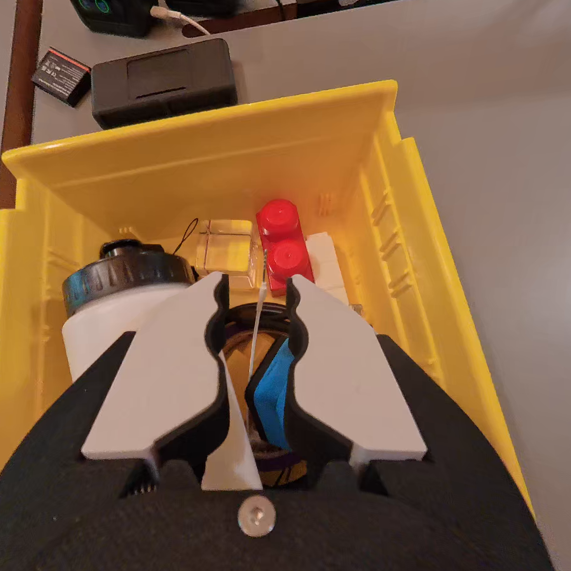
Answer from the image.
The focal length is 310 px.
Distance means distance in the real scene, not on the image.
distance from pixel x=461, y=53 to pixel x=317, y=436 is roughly three hundred seventy-two millimetres
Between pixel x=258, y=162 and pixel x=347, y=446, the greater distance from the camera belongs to pixel x=258, y=162.
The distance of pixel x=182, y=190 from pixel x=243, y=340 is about one hundred nine millimetres.
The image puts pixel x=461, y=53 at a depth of three hundred eight millimetres.
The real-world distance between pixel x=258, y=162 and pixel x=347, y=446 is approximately one hundred seventy-seven millimetres.
